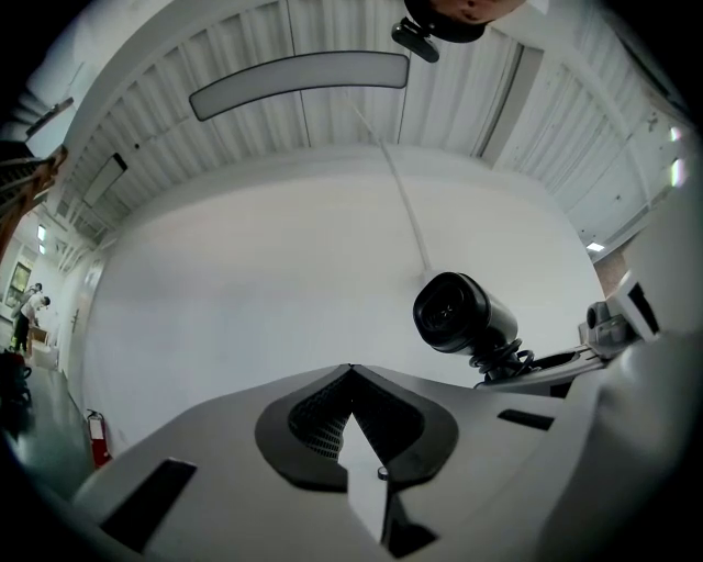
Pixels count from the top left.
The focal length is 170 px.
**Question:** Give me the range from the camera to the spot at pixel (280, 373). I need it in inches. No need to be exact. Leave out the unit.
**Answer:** 18

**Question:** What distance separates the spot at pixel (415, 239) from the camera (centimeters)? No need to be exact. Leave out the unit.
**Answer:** 67

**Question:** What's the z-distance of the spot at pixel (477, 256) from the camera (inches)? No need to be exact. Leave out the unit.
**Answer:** 25

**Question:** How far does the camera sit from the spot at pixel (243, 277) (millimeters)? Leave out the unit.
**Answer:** 613

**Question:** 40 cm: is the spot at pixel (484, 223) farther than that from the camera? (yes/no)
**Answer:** Yes.

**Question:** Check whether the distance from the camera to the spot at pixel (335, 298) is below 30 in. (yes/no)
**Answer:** Yes.

